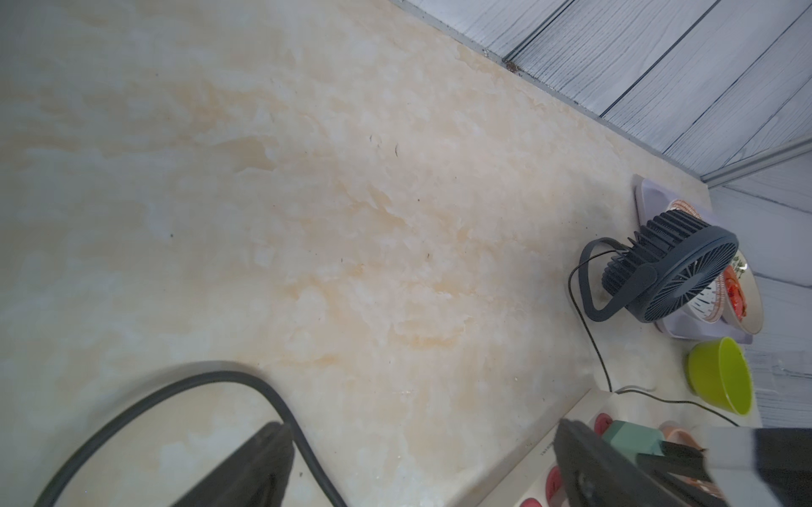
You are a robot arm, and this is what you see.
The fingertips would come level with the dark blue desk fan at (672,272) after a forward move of 20 cm.
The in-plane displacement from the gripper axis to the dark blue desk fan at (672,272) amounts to 27 cm right and 5 cm down.
